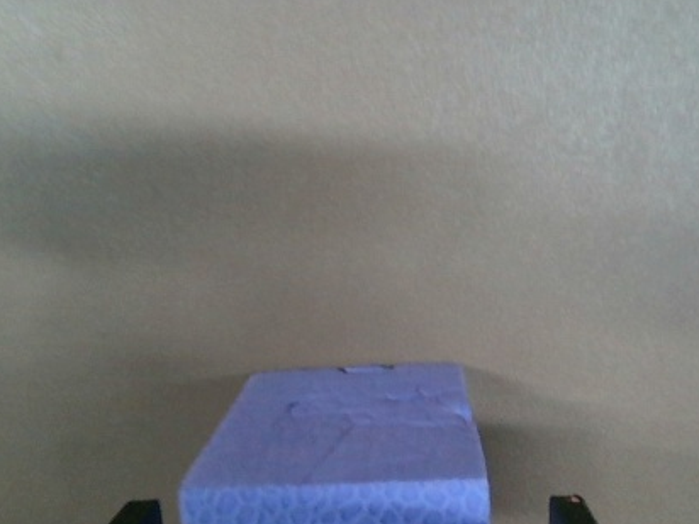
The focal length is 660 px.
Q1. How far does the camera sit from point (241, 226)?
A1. About 17.8 cm

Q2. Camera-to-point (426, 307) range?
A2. About 17.8 cm

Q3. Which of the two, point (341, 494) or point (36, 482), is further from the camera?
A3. Point (36, 482)

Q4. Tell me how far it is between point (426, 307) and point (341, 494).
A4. About 6.5 cm

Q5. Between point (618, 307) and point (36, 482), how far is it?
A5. About 17.4 cm

